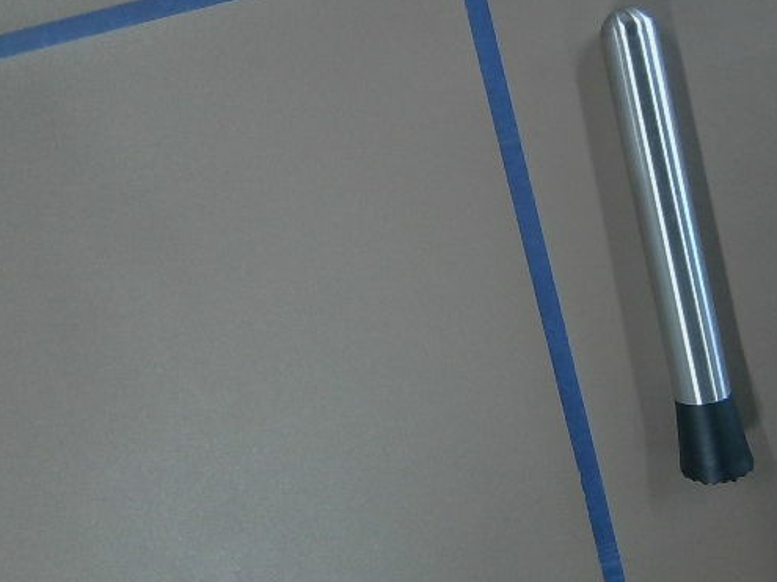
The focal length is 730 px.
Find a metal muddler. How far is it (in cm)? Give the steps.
Pixel: (710, 433)
Endpoints: (616, 11), (720, 480)
Apparent size = √((720 - 616)² + (480 - 11)²) = 480 px
Real size ≈ 20.7 cm
Depth = focal length × real size / apparent size = 730 × 20.7 / 480 = 31.5 cm
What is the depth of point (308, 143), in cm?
32.6
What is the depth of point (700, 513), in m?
0.346
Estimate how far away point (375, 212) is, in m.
0.329
